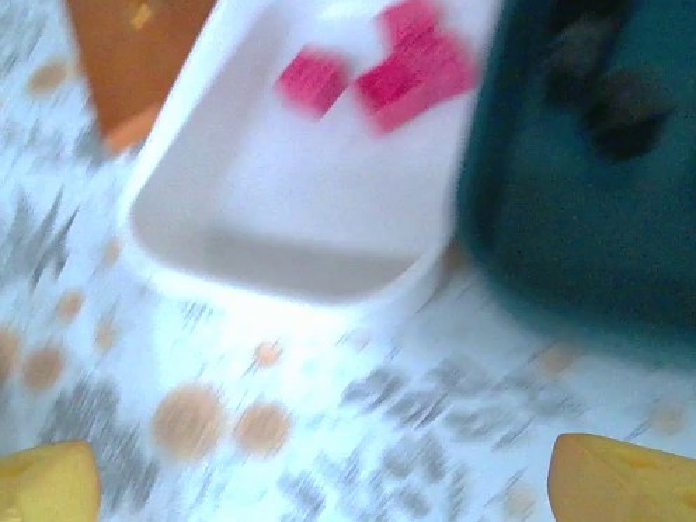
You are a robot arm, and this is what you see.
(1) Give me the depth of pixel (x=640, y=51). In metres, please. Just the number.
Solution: 0.302
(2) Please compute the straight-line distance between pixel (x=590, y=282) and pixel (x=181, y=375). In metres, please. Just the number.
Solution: 0.210
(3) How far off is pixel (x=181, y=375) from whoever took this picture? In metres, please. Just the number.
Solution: 0.291
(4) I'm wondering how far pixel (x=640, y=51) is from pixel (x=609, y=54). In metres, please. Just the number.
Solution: 0.023
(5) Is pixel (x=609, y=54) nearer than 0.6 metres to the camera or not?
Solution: Yes
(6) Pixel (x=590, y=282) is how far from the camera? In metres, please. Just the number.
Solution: 0.257
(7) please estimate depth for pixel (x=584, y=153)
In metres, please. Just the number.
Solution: 0.285
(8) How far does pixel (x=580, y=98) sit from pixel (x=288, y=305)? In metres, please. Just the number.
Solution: 0.184
